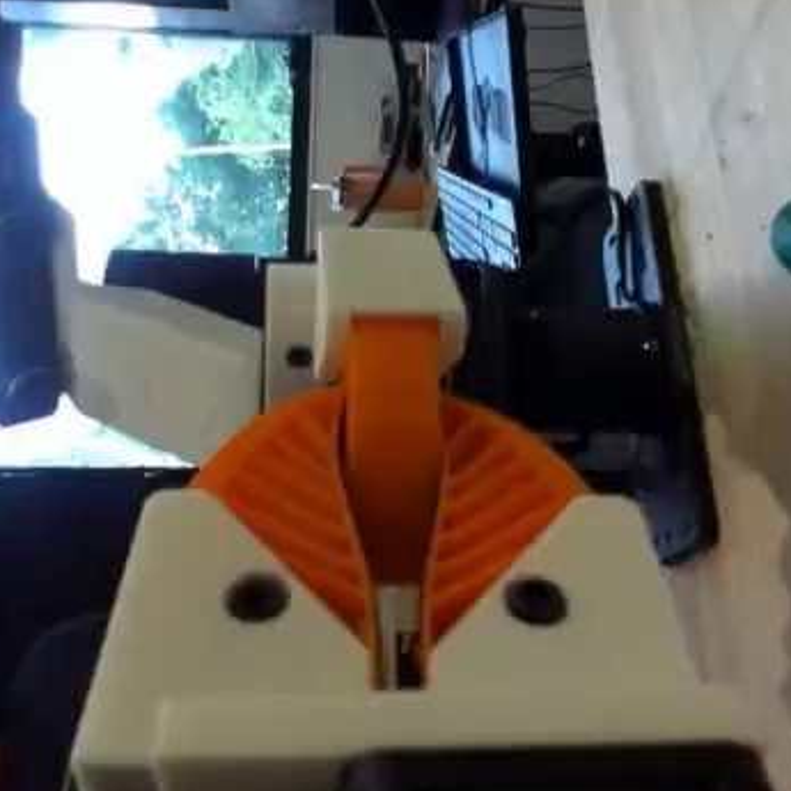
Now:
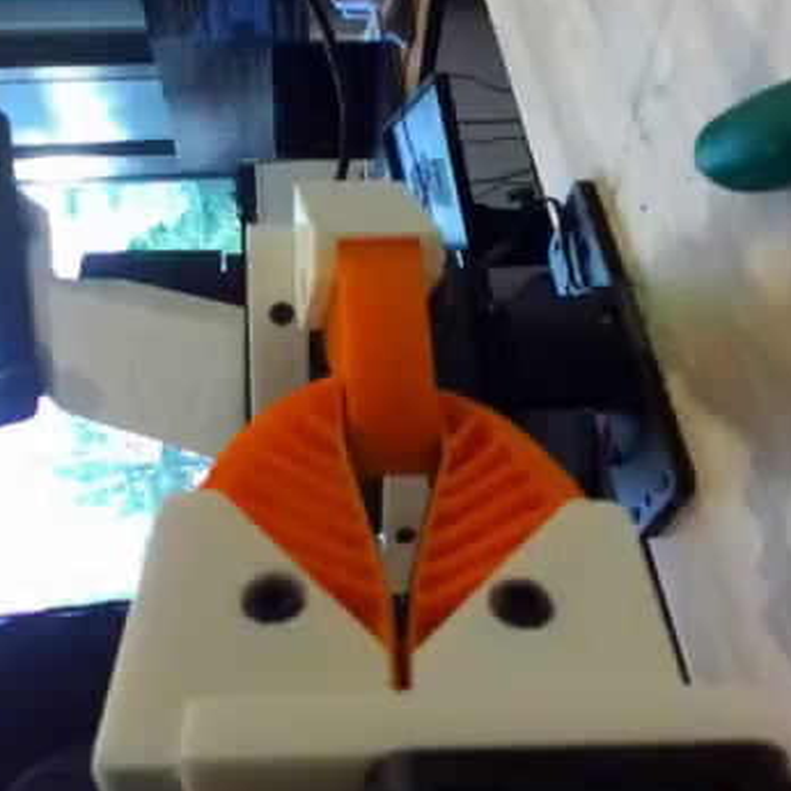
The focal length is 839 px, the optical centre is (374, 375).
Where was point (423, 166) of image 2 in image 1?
[484, 90]
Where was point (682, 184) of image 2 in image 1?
[753, 229]
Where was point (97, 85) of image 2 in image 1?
out of view
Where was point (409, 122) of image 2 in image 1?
[475, 39]
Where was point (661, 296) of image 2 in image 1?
[713, 335]
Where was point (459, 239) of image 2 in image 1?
[512, 178]
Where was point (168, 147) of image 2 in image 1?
[222, 2]
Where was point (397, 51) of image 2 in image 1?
out of view
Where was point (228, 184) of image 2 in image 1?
[285, 48]
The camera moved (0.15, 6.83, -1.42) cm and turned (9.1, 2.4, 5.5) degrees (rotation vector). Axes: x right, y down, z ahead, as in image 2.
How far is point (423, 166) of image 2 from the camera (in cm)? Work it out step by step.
Same point in image 1: (484, 90)
Lens distortion: small
With the camera's turn undone = (484, 90) rotated by (-9.1, -2.4, -5.5) degrees = (424, 226)
Parallax in y = 226 - 166 = 60 px
Pixels from centre = 226 - 375 = -149 px
Depth = (focal length × move down - pixels from centre × move ahead) / parallax = (839 × 6.83 - (-149) × (-1.42)) / 60 = (5730.37 - 211.58) / 60 = 5518.79 / 60 = 92.0 cm
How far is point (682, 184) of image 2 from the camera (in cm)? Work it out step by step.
Same point in image 1: (753, 229)
Lens distortion: small
With the camera's turn undone = (753, 229) rotated by (-9.1, -2.4, -5.5) degrees = (696, 332)
Parallax in y = 332 - 184 = 148 px
Pixels from centre = 332 - 375 = -43 px
Depth = (focal length × move down - pixels from centre × move ahead) / parallax = (839 × 6.83 - (-43) × (-1.42)) / 148 = (5730.37 - 61.06) / 148 = 5669.31 / 148 = 38.3 cm
